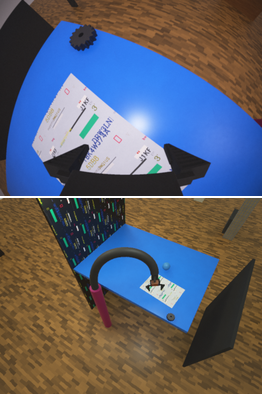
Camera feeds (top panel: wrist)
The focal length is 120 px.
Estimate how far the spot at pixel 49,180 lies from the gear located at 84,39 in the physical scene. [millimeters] 327 mm
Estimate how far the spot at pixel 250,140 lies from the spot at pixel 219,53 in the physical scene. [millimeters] 1143 mm
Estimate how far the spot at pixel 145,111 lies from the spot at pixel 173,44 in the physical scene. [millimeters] 1027 mm
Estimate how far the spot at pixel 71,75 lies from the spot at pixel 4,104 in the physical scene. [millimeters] 488 mm
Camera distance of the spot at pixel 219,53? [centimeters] 90.0 cm
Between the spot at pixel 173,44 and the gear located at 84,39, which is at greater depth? The spot at pixel 173,44
